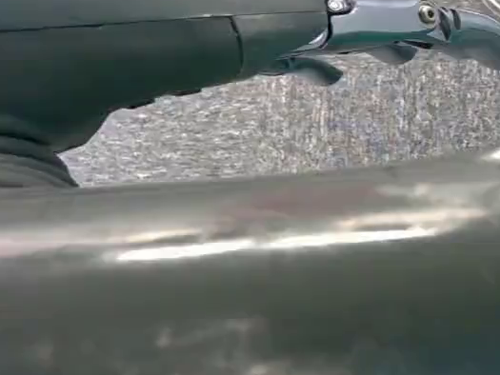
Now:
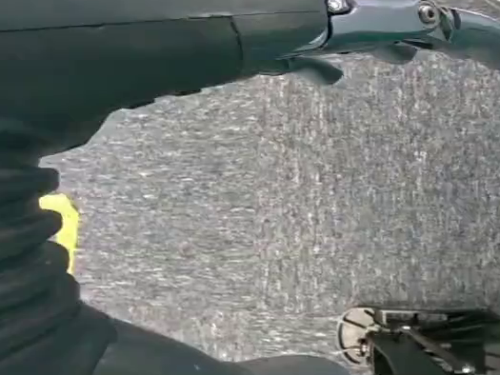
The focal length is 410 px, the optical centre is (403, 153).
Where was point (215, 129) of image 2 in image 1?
[215, 133]
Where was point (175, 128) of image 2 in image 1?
[175, 130]
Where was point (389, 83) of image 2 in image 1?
[391, 92]
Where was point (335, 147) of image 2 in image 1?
[335, 155]
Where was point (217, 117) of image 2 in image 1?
[217, 120]
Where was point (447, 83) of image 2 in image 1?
[450, 94]
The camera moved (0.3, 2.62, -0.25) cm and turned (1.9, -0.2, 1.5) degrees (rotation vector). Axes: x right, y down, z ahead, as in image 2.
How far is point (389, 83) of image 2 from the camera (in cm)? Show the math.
Same point in image 1: (391, 92)
Lens distortion: small
Without the rotation = (391, 92) rotated by (-1.9, 0.2, -1.5) degrees = (391, 106)
Parallax in y = 106 − 83 = 23 px
Pixels from centre = 106 − 153 = -47 px
Depth = (focal length × move down − pixels from centre × move ahead) / parallax = (410 × 2.62 − (-47) × (-0.25)) / 23 = (1074.2 − 11.75) / 23 = 1062.45 / 23 = 46.2 cm
